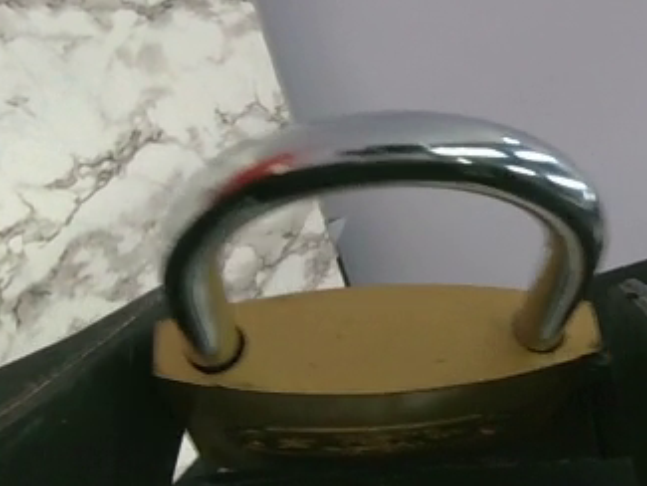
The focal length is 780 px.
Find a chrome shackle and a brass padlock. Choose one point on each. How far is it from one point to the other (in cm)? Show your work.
Chrome shackle: pixel (389, 148), depth ≈ 8.3 cm
Brass padlock: pixel (395, 367), depth ≈ 11.4 cm
Gap in the image plane ≈ 3.0 cm
Depth gap = 11.4 - 8.3 = 3.1 cm
Straight-line distance = √(gap in the image plane² + depth gap²) = √(3.0² + 3.1²) = 4.3 cm
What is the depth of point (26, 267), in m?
0.420
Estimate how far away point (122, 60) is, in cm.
49.9
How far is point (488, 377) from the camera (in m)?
0.115
